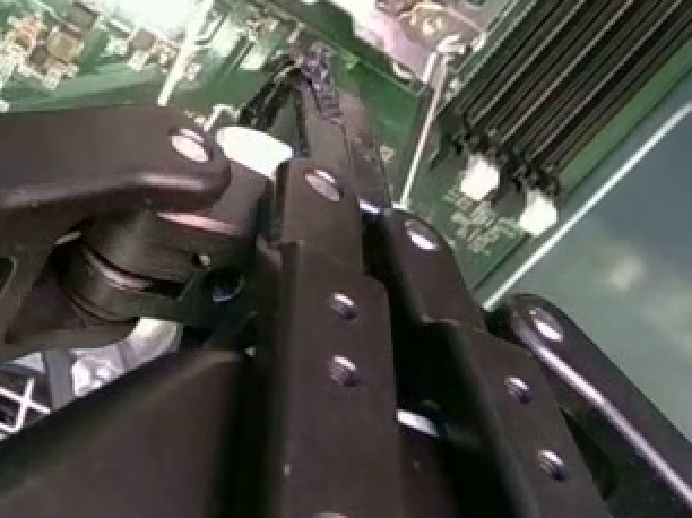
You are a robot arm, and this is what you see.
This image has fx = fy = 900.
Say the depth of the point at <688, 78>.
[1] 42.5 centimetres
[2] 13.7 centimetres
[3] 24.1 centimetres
3

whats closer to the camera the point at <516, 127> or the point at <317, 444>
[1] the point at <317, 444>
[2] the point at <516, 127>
1

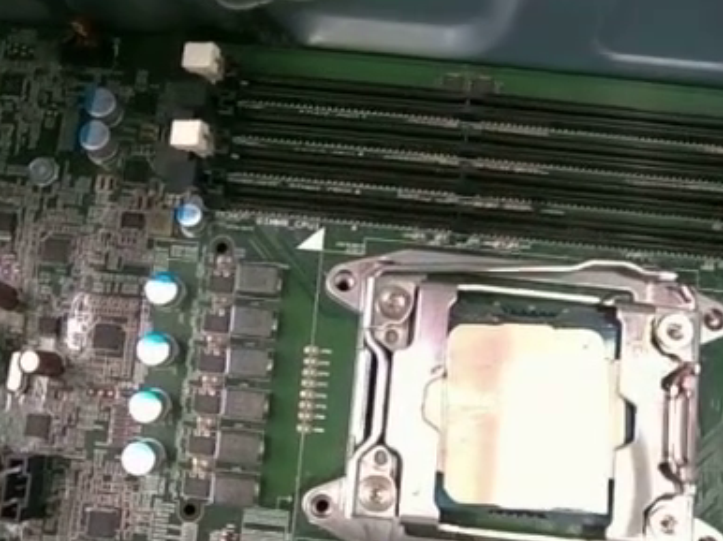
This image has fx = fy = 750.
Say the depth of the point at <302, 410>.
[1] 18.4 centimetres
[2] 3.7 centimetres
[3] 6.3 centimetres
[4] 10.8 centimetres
1

